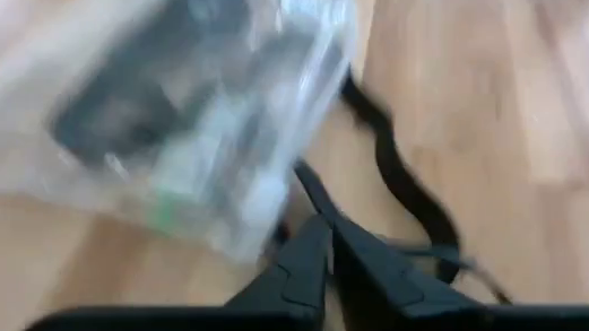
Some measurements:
| depth reading for the spot at pixel (405,279) | 6.7 cm |
| depth at the spot at pixel (468,209) | 14.8 cm |
| deeper of the spot at pixel (204,298) and the spot at pixel (301,107) | the spot at pixel (301,107) |
